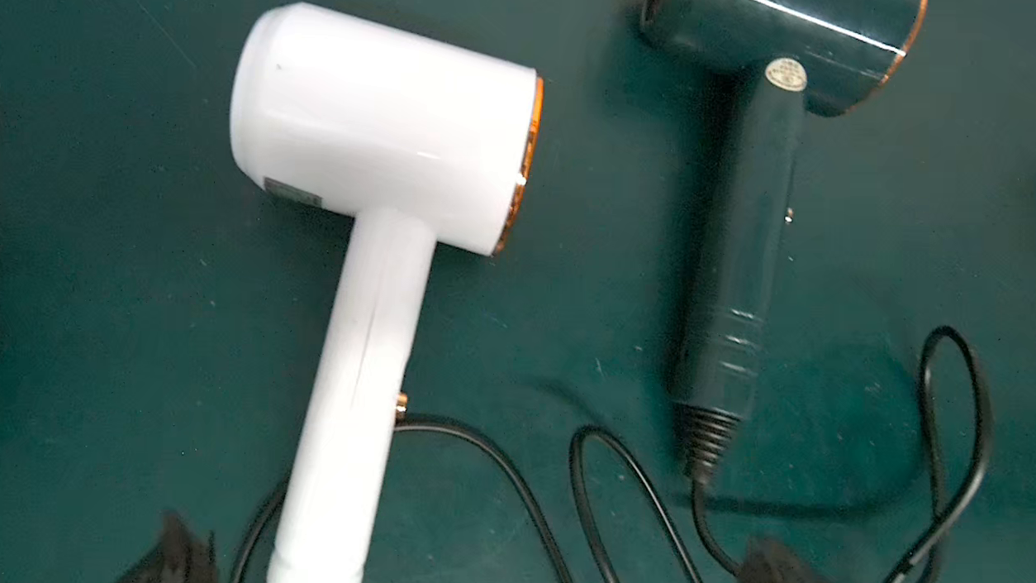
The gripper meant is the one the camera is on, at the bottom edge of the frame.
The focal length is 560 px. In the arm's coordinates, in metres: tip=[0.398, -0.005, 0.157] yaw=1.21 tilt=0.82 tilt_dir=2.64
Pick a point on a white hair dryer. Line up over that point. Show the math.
White hair dryer: pixel (383, 124)
Going straight down, the gripper lands at: (417, 506)
Error right in the picture ≈ -0.021 m
Error up in the picture ≈ 0.123 m
Picture right, in the arm's axes = (cos(yaw), sin(yaw)) = (cos(1.21), sin(1.21)) = (0.353, 0.936)
Picture up, in the arm's axes = (-sin(yaw), cos(yaw)) = (-0.936, 0.353)
Move = error right × picture right + error up × picture up = -0.021 × (0.353, 0.936) + 0.123 × (-0.936, 0.353) = (-0.123, 0.024) m
Target = tip + move = (0.398, -0.005) + (-0.123, 0.024) = (0.275, 0.019) m
Distance to move = √((-0.123)² + 0.024²) = 0.125 m
Lined up to begin with (within 0.02 m)? 0.125 ≥ 0.02, so no
